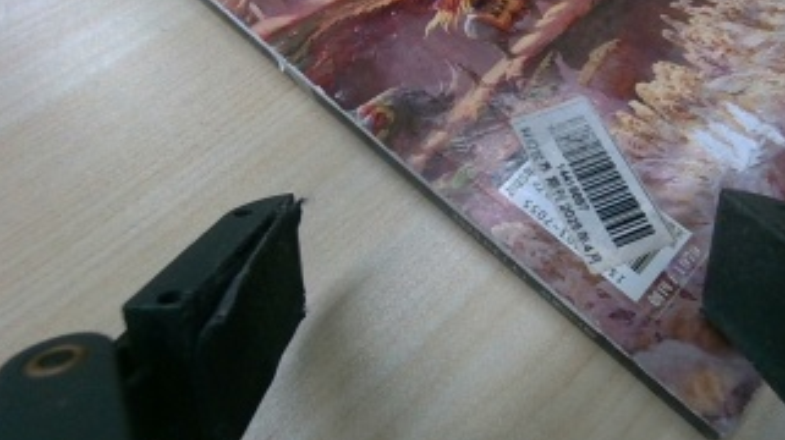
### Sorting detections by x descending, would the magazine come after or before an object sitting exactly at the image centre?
before

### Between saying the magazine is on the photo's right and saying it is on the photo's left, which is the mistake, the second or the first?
the second

